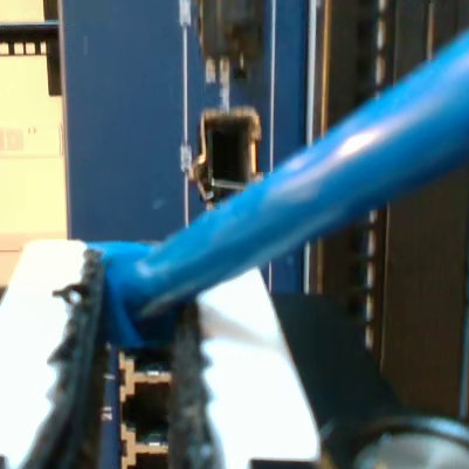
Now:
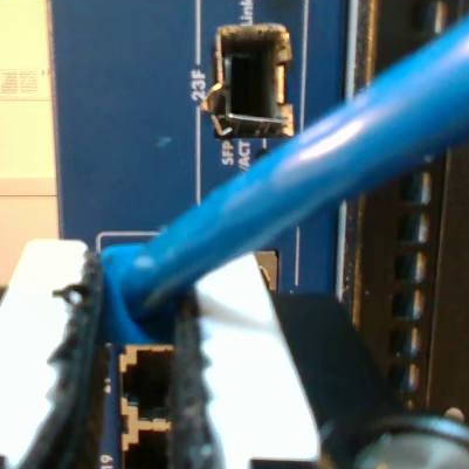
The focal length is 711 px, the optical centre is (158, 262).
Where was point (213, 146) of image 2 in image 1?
[198, 209]
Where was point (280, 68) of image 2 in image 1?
[252, 145]
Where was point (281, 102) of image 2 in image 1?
[254, 171]
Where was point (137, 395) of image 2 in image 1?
[135, 422]
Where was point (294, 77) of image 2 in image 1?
[264, 153]
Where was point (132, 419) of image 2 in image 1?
[130, 443]
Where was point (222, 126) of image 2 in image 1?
[206, 191]
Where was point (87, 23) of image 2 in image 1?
[94, 109]
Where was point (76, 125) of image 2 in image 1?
[84, 191]
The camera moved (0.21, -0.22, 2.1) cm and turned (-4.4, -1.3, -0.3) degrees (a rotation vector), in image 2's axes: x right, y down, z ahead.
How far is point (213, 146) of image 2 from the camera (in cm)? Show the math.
In image 1: (198, 209)
Lens distortion: small
Corrected for the turn = (198, 209) rotated by (4.4, 1.3, 0.3) degrees = (215, 154)
Shift in y = 154 - 146 = 8 px, too small to triangulate
Estimated depth: about 11.2 cm
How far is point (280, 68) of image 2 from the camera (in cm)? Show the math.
In image 1: (252, 145)
Lens distortion: small
Corrected for the turn = (252, 145) rotated by (4.4, 1.3, 0.3) degrees = (271, 88)
Shift in y = 88 - 68 = 20 px
Pixels from centre = 88 - 262 = -174 px
Depth = (focal length * move down - pixels from centre * move ahead) / shift = (711 * (-0.22) - (-174) * 2.1) / 20 = (-156.42 - (-365.4)) / 20 = 208.98 / 20 = 10.4 cm
